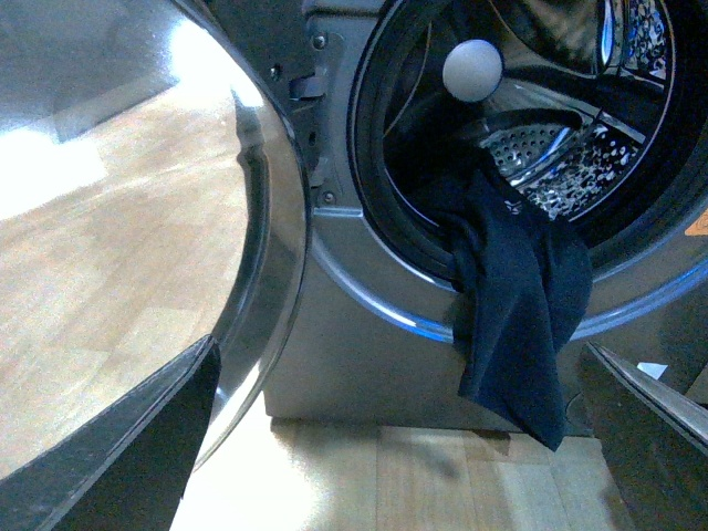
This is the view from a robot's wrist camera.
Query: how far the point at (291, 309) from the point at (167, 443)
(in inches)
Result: About 13 inches.
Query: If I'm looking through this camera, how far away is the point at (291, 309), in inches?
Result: 16 inches or so.
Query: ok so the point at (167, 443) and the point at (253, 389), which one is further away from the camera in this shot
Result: The point at (253, 389) is further away.
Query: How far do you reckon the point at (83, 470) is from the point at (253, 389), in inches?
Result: The distance is about 12 inches.
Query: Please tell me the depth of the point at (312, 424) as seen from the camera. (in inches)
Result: It's about 27 inches away.
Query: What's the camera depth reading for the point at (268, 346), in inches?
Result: It's 15 inches away.
